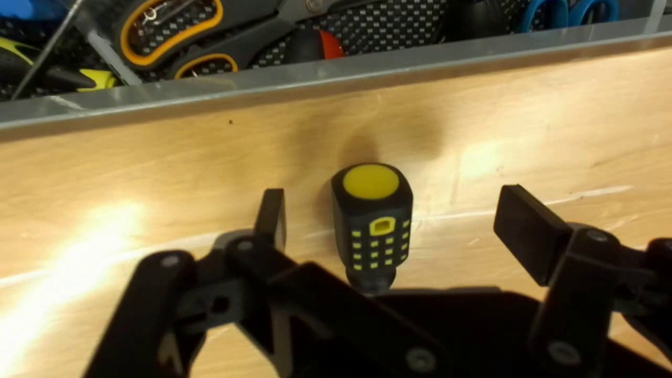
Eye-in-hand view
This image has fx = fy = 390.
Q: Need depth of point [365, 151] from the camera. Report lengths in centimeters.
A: Approximately 19.1 cm.
